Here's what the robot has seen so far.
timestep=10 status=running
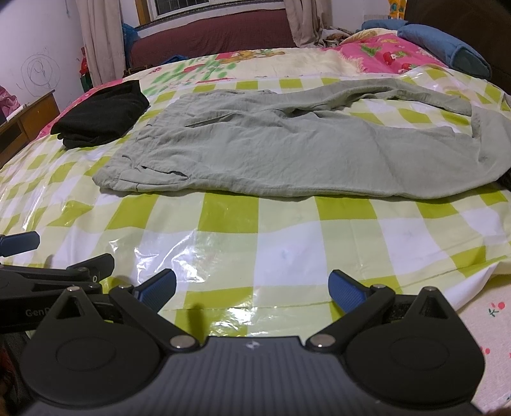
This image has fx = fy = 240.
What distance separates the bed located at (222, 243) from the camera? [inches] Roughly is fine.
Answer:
8 inches.
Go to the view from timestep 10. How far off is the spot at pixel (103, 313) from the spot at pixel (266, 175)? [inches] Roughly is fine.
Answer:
8 inches.
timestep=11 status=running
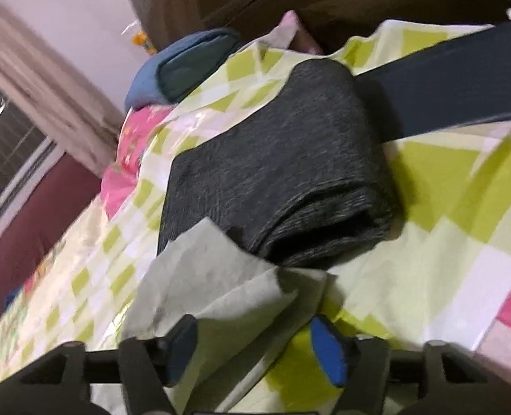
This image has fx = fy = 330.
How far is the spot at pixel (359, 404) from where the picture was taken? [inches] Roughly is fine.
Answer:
2 inches.
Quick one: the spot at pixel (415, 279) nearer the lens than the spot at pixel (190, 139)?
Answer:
Yes.
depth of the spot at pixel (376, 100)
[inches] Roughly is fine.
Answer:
11 inches.
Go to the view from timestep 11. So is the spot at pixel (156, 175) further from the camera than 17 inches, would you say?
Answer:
Yes.
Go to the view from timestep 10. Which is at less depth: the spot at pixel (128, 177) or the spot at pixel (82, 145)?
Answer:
The spot at pixel (128, 177).
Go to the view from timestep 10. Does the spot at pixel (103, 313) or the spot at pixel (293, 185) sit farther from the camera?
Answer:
The spot at pixel (293, 185).
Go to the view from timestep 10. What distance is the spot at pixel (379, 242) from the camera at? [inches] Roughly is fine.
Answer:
7 inches.
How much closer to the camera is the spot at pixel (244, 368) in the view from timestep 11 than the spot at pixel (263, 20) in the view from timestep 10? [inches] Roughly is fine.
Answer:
54 inches.
